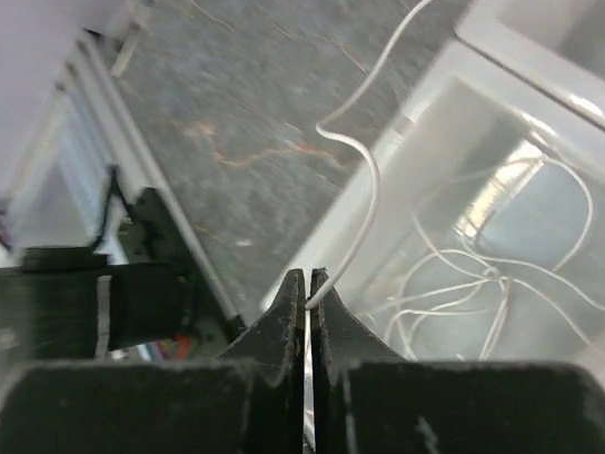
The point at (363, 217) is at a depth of 18.5cm.
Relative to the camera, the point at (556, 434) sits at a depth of 3.0cm.
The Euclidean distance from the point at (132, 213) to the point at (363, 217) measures 27.9cm.
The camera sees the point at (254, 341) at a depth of 8.8cm.
